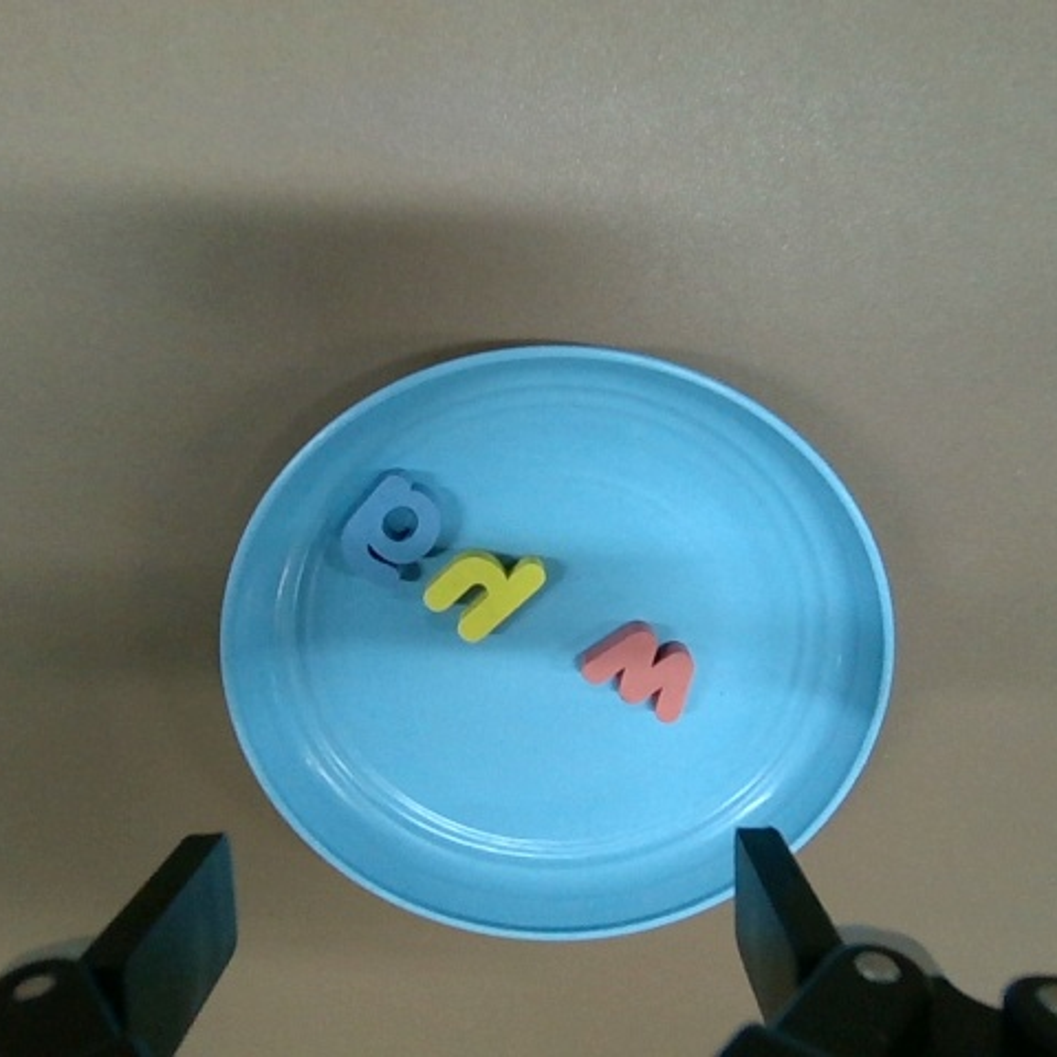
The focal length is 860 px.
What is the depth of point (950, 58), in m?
0.22
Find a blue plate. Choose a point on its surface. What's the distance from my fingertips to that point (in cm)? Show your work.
Where the fingertips would meet: at (486, 842), depth ≈ 16.4 cm
Blue plate: at (485, 787), depth ≈ 28.5 cm
Ahead = object depth − fingertip depth = 28.5 − 16.4 = 12.1 cm
Right of the fingertips ≈ -0.8 cm
Down from the fingertips ≈ 2.6 cm
Distance = √(ahead² + right² + down²) = √(12.1² + (-0.8)² + 2.6²) = 12.4 cm
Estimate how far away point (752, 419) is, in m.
0.23
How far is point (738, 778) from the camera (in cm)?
28.0
